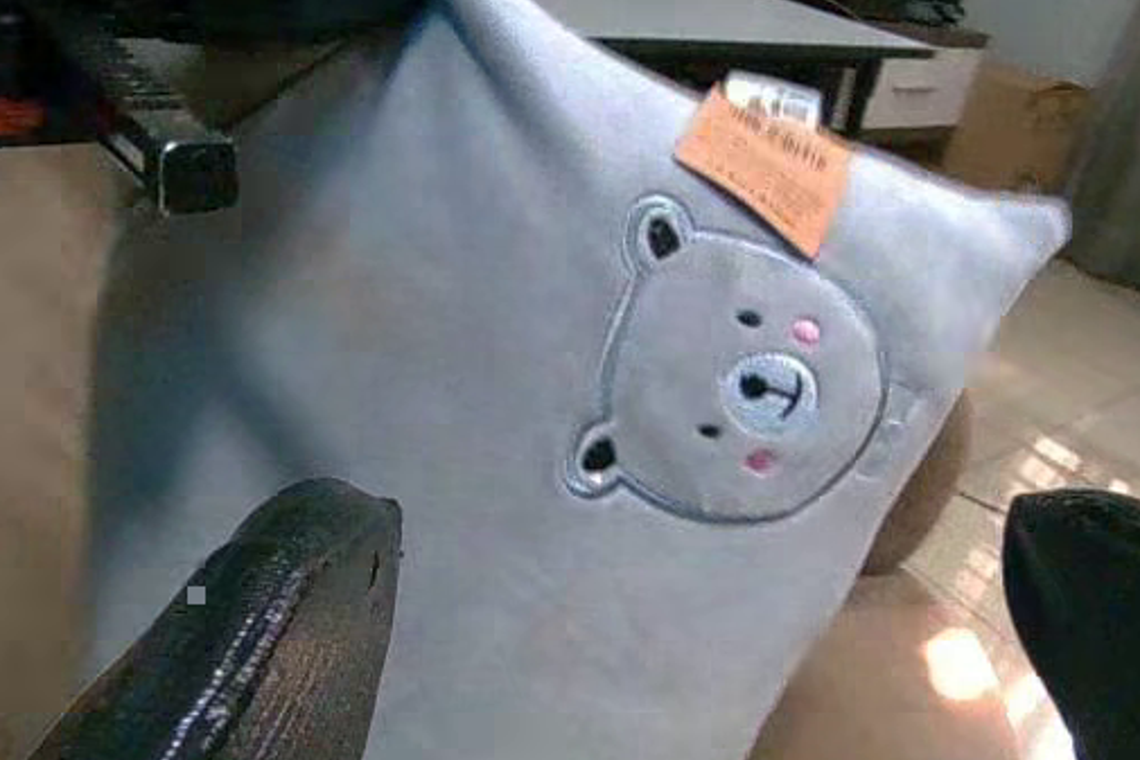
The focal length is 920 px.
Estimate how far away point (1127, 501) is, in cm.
9.1
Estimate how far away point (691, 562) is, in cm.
24.0
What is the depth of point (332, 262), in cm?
23.5
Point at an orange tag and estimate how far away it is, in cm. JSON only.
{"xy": [764, 140], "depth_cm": 22.7}
